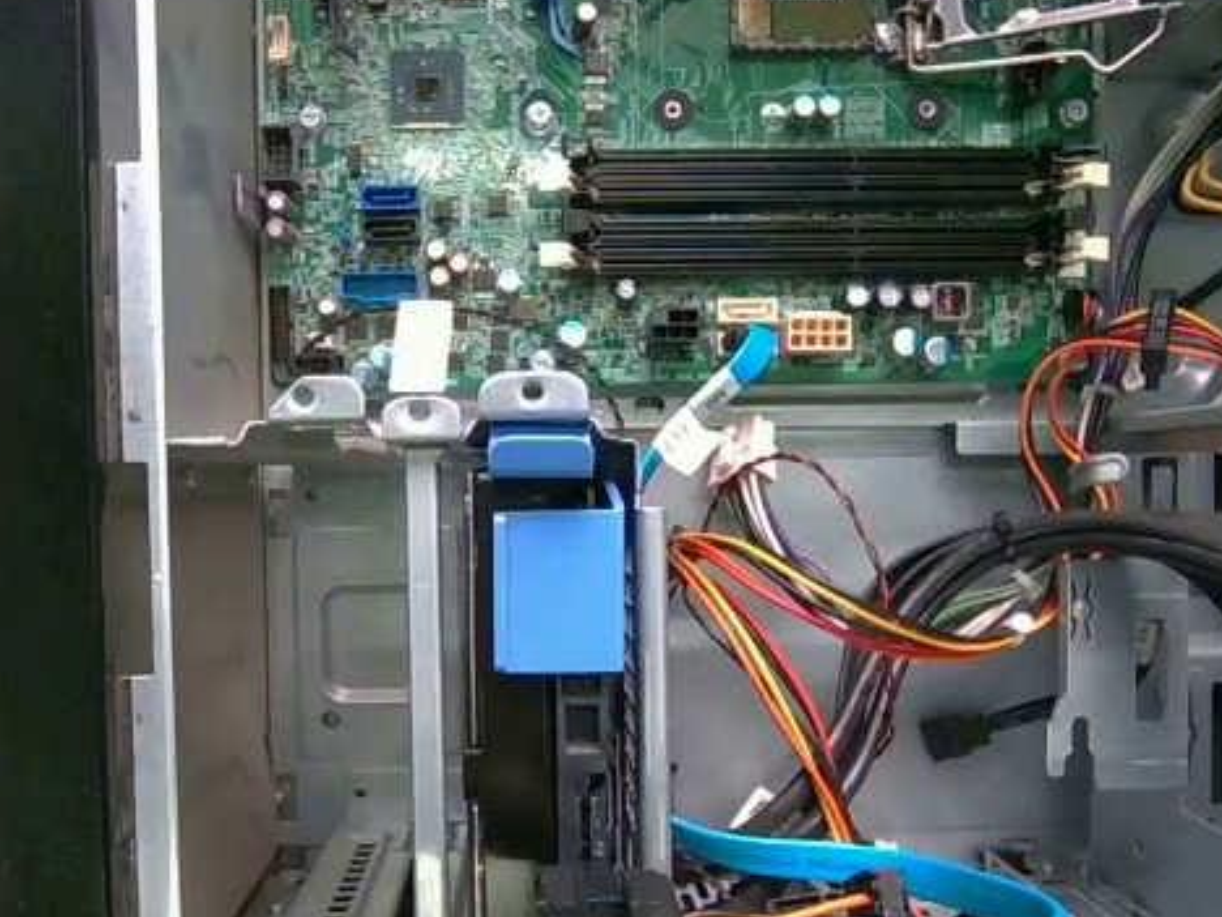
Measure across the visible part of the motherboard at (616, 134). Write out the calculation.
True size ≈ 24.4 cm
Edges: (262, 134), (1090, 134)
Size in the image = 1090 - 262 = 828 px
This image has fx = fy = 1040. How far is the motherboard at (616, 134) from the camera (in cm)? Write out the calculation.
Depth = focal length · true size / size in the image = 1040 · 24.4 / 828 = 30.6 cm
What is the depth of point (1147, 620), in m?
0.268
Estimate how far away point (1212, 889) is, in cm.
26.0
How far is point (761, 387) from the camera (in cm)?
30.5
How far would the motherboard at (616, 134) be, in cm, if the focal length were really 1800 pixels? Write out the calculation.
Depth = focal length · true size / size in the image = 1800 · 24.4 / 828 = 53.0 cm
